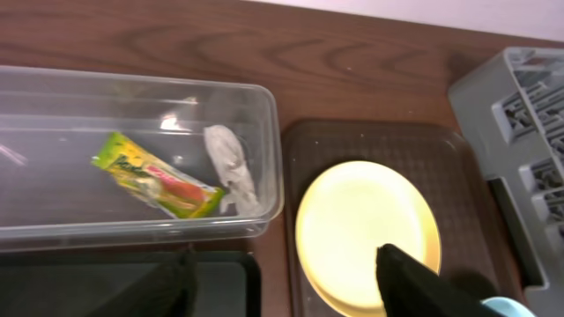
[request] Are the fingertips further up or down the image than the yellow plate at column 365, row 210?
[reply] down
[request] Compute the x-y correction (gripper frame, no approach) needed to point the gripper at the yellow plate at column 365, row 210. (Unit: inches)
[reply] right by 4.1 / down by 5.8
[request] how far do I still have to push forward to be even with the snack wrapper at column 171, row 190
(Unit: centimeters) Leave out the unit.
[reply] 18.5
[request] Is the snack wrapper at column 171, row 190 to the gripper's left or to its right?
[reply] left
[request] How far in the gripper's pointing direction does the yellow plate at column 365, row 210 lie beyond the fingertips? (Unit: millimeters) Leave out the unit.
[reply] 228
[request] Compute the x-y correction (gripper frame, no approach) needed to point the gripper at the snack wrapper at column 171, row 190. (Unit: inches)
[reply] left by 4.7 / down by 3.6
